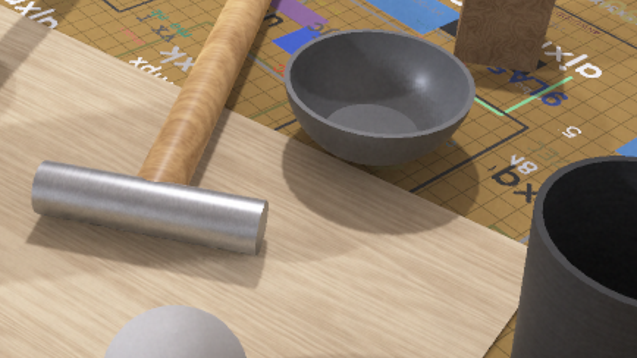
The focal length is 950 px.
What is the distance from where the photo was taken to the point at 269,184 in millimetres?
491

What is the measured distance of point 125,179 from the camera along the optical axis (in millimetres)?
445

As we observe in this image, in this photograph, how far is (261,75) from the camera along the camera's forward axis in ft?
1.867

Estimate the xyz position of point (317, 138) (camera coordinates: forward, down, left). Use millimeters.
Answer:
(486, -20, 1)

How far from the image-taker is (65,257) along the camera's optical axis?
1.439ft

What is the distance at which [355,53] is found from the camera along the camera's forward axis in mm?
543

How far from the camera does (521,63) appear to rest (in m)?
0.590

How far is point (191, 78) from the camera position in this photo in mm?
518

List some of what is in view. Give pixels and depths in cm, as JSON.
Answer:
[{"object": "hammer", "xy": [187, 131], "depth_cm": 48.0}, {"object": "cup", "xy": [606, 339], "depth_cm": 32.3}, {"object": "cube", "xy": [505, 9], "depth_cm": 57.0}]

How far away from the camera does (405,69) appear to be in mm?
543

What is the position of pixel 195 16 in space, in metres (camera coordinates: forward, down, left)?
(0.615, -0.104, 0.079)
